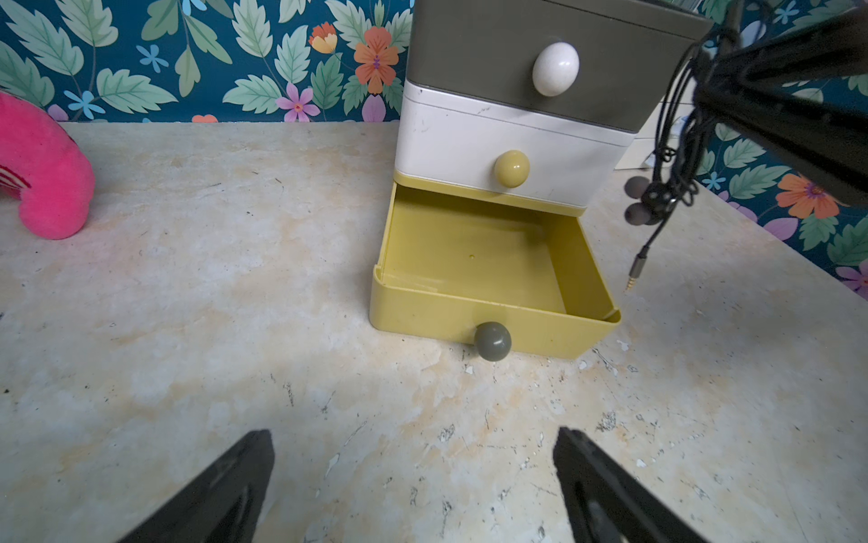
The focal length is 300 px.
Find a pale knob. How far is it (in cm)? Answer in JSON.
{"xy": [556, 66], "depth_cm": 19.8}
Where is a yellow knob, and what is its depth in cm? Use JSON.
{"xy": [513, 164], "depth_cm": 24.8}
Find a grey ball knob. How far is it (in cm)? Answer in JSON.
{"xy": [492, 340], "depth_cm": 22.9}
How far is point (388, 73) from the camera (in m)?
0.492
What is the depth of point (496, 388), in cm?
25.0
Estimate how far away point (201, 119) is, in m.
0.437
